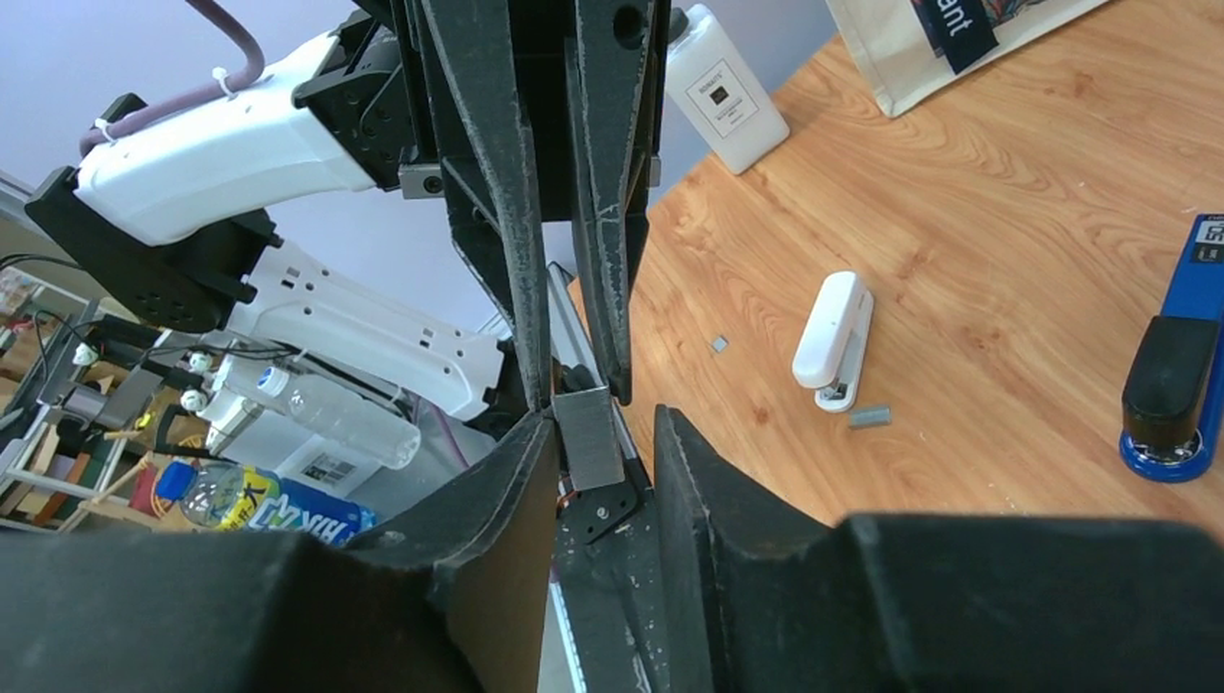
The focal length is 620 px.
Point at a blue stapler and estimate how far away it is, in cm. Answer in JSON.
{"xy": [1175, 381], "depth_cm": 29.4}
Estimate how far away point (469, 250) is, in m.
0.176
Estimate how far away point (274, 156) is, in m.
0.297
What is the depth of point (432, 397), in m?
0.500
